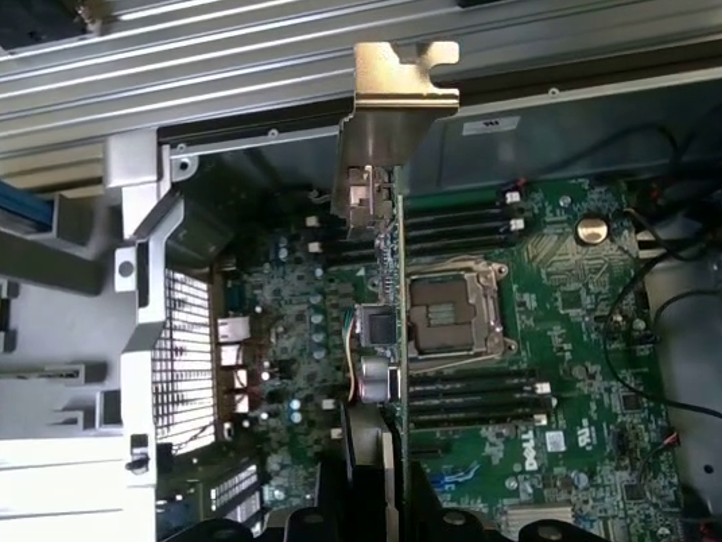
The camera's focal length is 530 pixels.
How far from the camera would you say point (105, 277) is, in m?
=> 0.444 m
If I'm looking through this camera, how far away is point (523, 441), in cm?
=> 37.1 cm
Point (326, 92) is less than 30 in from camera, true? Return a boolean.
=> true
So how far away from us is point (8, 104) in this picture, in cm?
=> 49.1 cm
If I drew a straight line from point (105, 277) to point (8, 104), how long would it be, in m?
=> 0.209 m
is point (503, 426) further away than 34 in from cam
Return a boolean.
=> false
